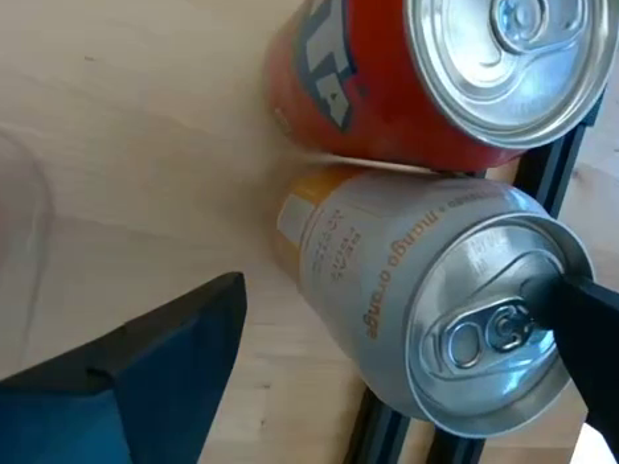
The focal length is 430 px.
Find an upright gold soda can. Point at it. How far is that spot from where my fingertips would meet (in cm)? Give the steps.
Where the fingertips would meet: at (403, 302), depth ~ 10.9 cm
Upright gold soda can: at (368, 258), depth ~ 10.4 cm
Forward = object depth - fingertip depth = 10.4 - 10.9 = -0.5 cm
Right of the fingertips ~ -0.9 cm
Down from the fingertips ~ -1.1 cm
Distance = sqrt(forward**2 + right**2 + down**2) = sqrt((-0.5)**2 + (-0.9)**2 + (-1.1)**2) = 1.5 cm
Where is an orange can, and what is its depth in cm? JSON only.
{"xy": [466, 69], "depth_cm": 8.6}
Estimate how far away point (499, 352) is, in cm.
10.1
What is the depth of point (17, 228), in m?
0.162
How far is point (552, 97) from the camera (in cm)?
9.6
